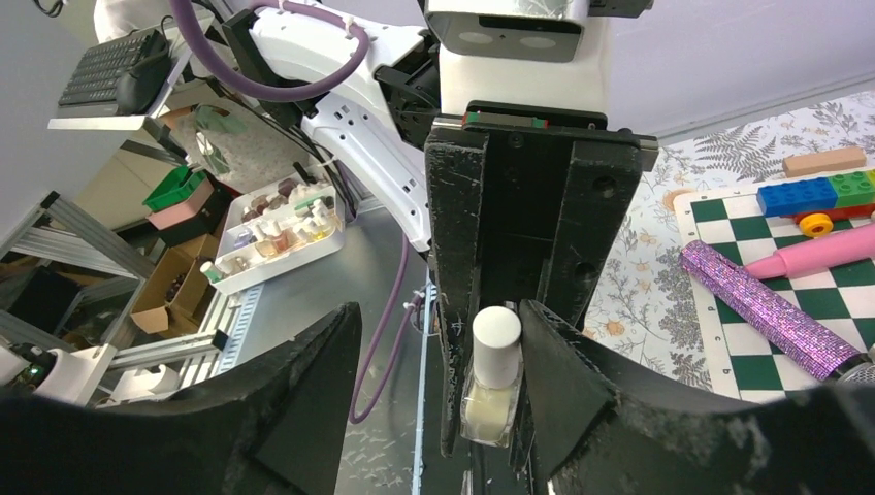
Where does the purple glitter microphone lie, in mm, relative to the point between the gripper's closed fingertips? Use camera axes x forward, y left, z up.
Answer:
[243, -334, -67]
